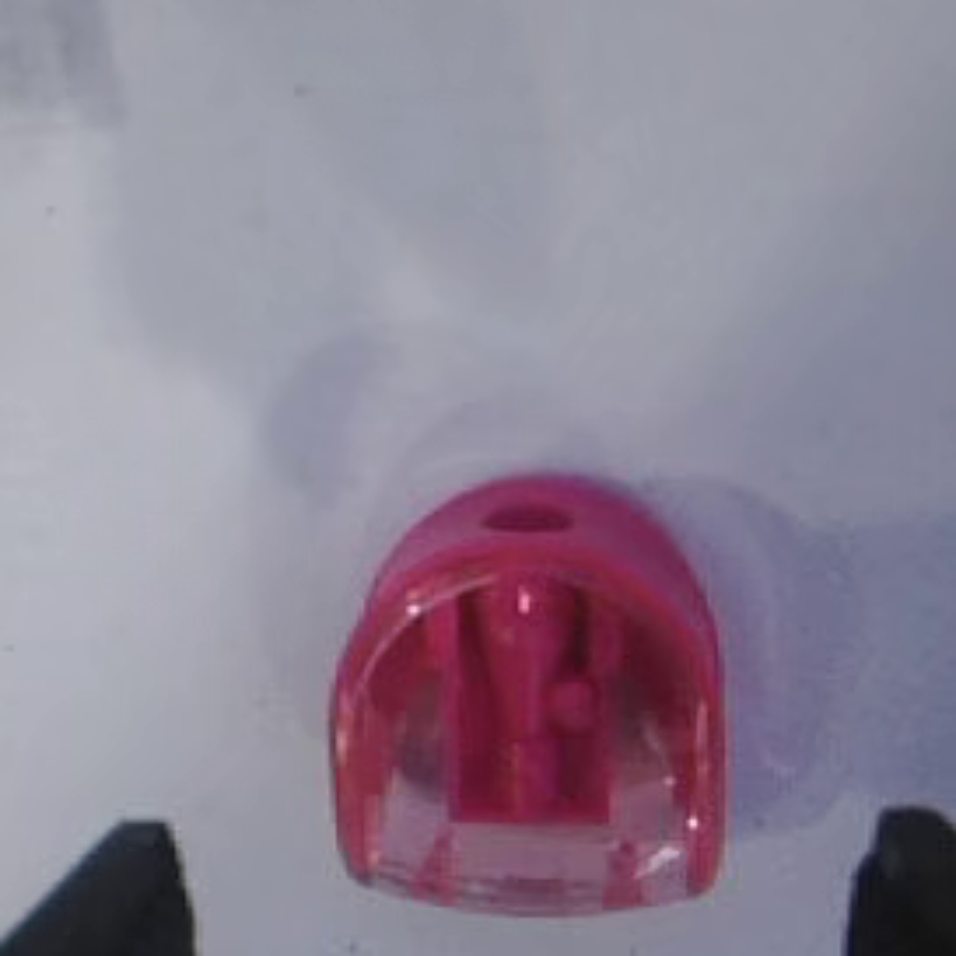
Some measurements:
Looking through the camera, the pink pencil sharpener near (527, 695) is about 6 in away.
